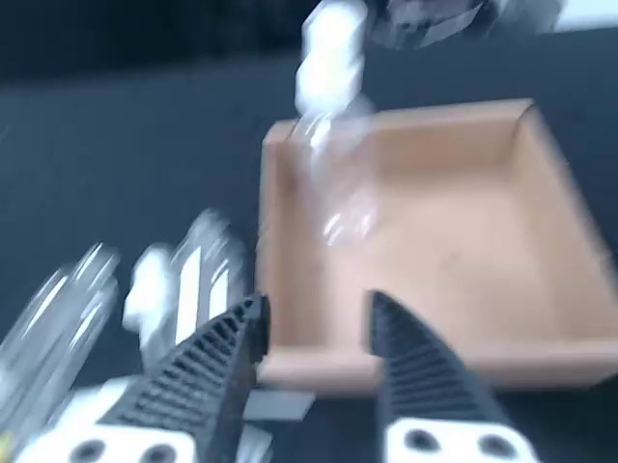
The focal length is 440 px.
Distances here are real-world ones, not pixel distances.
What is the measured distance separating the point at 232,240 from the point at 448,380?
20.1 cm

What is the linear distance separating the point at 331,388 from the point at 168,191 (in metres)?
0.173

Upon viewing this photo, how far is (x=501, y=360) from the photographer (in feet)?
0.594

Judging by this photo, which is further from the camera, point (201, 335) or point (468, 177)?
point (468, 177)

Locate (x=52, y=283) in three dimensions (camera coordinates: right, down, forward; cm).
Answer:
(-16.1, 3.6, 28.3)

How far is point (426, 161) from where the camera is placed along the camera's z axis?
0.272 metres

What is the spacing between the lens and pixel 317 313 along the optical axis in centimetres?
24.8

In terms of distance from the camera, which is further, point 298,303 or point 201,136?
point 201,136

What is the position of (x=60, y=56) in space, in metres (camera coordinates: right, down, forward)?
(-0.343, -0.241, 0.622)

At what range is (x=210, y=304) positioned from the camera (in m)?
0.255

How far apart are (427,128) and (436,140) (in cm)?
1.1

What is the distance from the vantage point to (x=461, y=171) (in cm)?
27.5

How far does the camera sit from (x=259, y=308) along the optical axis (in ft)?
0.380

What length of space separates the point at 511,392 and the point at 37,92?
0.416m

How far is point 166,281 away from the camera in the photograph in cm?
26.7

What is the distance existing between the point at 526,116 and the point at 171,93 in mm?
255

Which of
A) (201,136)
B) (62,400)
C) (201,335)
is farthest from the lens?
(201,136)

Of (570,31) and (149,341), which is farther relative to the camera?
(570,31)

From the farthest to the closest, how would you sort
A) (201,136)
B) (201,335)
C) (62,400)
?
1. (201,136)
2. (62,400)
3. (201,335)

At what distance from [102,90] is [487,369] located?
34.8 cm

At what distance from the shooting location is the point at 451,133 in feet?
0.844

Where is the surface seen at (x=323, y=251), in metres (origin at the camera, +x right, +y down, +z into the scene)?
(0.013, 0.015, 0.268)

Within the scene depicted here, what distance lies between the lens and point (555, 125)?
0.283 metres
